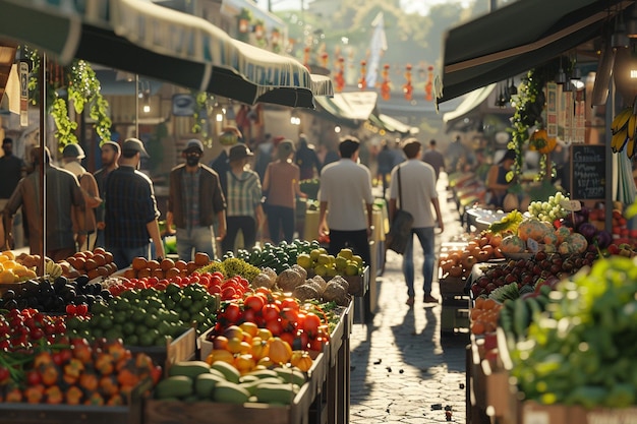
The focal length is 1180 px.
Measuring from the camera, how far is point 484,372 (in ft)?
17.3

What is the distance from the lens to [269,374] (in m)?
5.75

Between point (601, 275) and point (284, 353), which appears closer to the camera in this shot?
point (601, 275)

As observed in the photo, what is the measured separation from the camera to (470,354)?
7.28 meters

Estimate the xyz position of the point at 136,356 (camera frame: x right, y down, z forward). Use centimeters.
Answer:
(-85, 68, 553)

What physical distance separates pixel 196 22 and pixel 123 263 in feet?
24.6

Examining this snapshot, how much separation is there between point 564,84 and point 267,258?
162 inches

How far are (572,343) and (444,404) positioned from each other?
18.0ft

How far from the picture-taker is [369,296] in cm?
1427

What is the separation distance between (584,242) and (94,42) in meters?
6.42

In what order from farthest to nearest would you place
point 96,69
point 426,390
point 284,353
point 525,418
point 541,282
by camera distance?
point 96,69
point 426,390
point 541,282
point 284,353
point 525,418

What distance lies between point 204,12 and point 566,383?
32989mm

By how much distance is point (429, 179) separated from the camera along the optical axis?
14.3 meters

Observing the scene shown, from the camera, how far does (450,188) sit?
49.0 m

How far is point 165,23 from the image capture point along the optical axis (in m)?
4.75

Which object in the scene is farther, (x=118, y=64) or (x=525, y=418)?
(x=118, y=64)

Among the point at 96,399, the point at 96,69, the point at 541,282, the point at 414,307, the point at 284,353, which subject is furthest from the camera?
the point at 96,69

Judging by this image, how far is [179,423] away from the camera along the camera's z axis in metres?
5.14

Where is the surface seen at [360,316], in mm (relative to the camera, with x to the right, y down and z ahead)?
(484, 1202, 13539)

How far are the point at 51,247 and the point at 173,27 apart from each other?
8.27 meters

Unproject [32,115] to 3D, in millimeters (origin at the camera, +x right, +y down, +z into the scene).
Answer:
(-5364, -1810, 22109)

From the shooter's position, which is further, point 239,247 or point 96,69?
point 96,69

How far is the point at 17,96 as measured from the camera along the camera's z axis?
34.4ft
